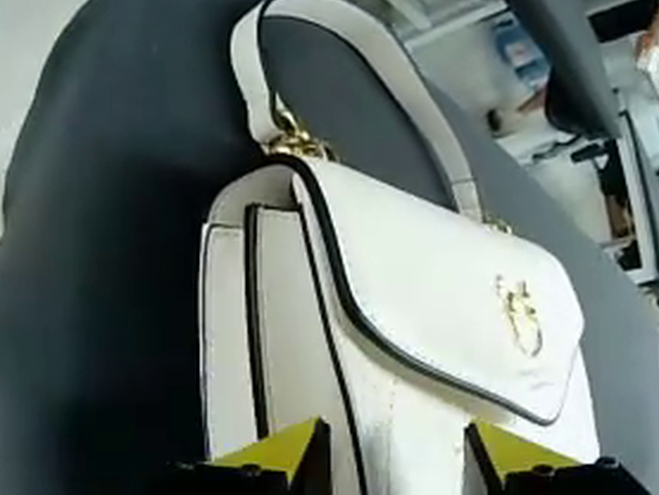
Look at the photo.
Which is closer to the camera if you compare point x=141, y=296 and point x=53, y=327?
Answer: Point x=53, y=327 is in front.
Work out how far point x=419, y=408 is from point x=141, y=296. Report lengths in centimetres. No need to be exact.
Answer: Close to 9 cm.
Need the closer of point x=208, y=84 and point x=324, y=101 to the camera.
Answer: It's point x=208, y=84.
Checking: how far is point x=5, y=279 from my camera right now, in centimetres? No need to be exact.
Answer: 12 cm from the camera.
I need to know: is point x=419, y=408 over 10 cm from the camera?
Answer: yes
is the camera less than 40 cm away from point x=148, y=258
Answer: yes
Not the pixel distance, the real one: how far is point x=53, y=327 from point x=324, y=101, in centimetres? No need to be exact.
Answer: Roughly 16 cm in a straight line.
